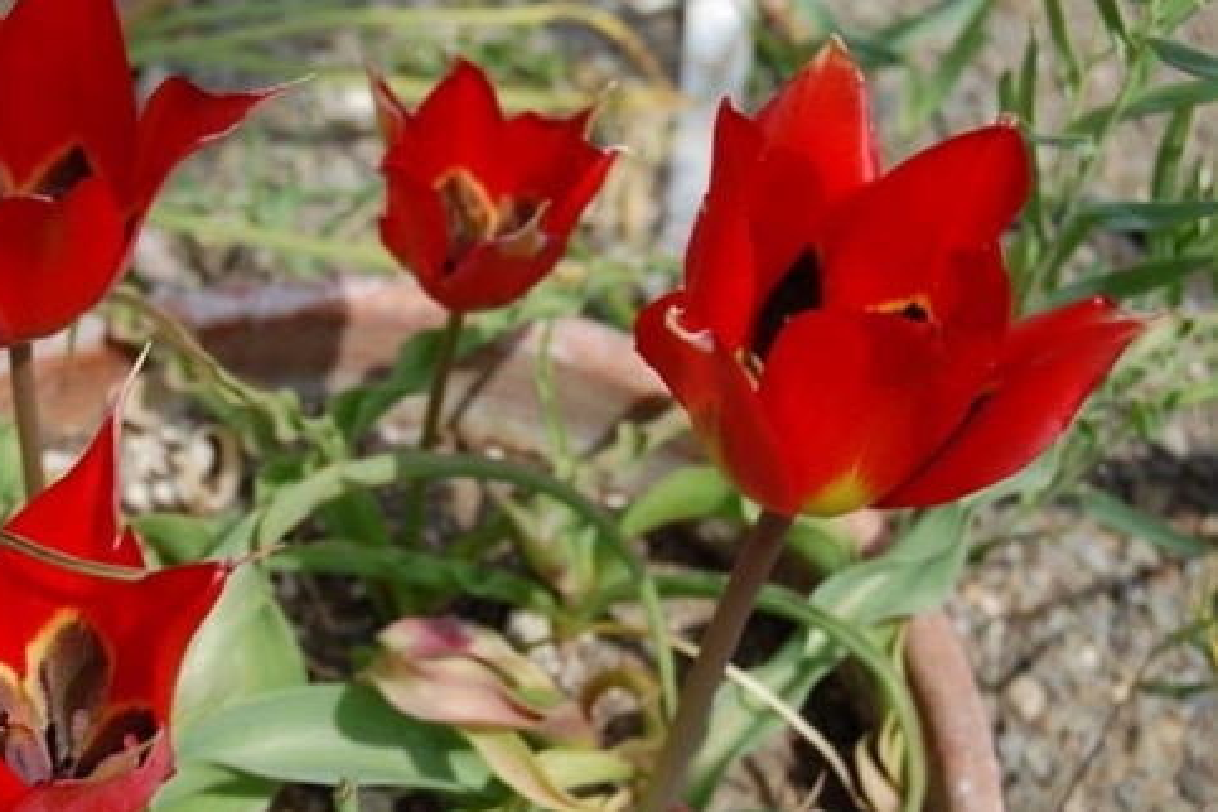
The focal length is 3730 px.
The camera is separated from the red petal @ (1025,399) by 77.8 cm.
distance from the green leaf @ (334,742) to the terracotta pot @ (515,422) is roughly 19.5 cm
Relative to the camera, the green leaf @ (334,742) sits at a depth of 93.6 cm.
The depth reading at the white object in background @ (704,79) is 135.5 cm.
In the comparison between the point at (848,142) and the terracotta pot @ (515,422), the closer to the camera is the point at (848,142).
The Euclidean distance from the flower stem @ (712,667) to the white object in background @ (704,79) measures 51.3 cm.
